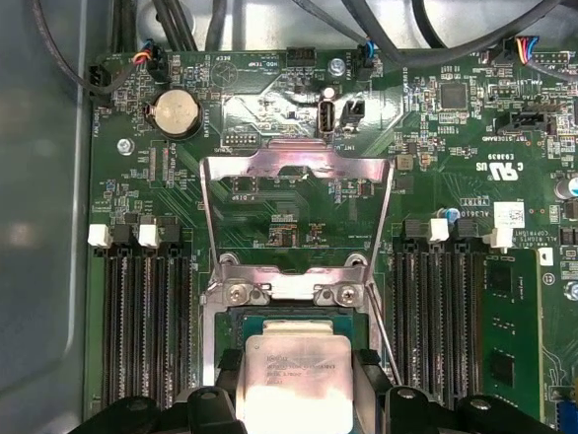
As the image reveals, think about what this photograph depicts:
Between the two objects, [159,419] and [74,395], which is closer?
[159,419]

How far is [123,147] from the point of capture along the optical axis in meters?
0.171

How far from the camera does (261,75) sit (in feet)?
0.574

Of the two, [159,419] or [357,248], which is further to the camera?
[357,248]

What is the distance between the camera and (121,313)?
166mm

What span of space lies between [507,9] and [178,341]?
219mm

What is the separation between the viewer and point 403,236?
15.6 cm

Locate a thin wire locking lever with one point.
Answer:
(381, 325)

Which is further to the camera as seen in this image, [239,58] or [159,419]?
[239,58]

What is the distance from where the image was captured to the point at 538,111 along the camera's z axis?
172mm

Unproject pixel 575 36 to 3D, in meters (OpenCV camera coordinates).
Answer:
(0.137, -0.086, 0.189)

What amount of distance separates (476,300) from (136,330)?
0.472 feet

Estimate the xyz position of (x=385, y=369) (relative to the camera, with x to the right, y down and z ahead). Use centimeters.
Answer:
(4.0, 6.4, 16.5)

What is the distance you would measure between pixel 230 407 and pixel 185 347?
69 mm

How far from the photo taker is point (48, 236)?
146 millimetres

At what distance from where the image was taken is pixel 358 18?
13.9cm

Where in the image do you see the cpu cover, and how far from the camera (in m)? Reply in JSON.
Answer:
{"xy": [301, 155], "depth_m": 0.172}

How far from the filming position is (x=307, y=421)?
0.154m

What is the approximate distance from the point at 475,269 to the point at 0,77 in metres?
0.187
